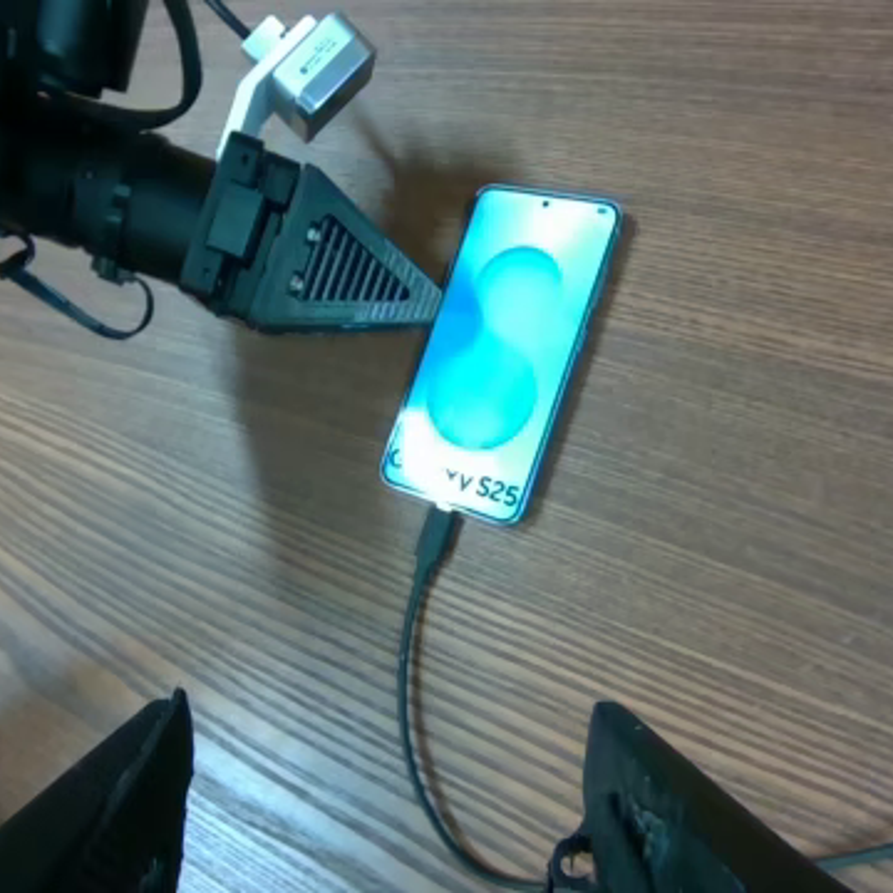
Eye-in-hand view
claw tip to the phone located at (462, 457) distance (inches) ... 10.2
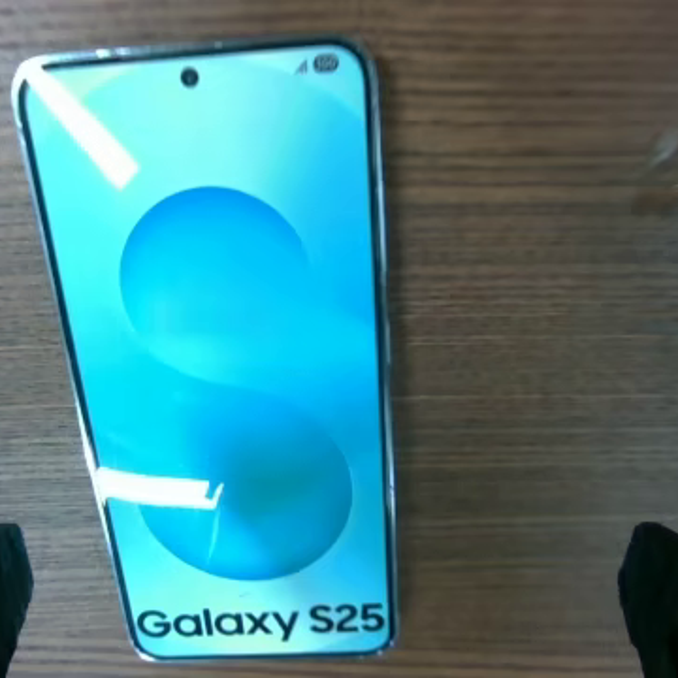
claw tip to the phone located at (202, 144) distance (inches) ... 3.2
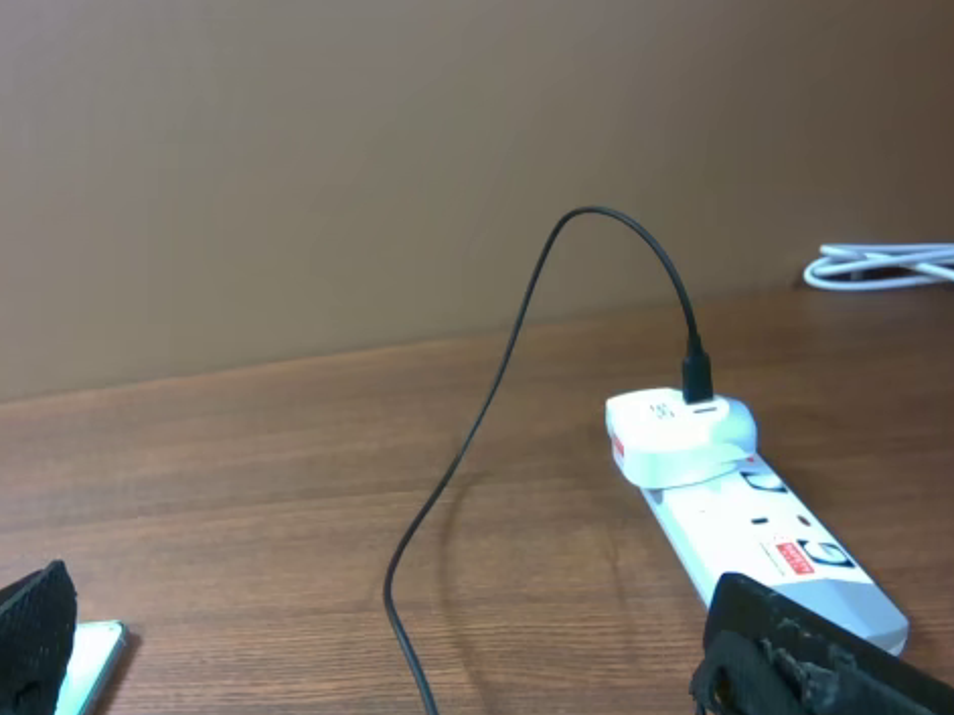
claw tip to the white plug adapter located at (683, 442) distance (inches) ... 10.9
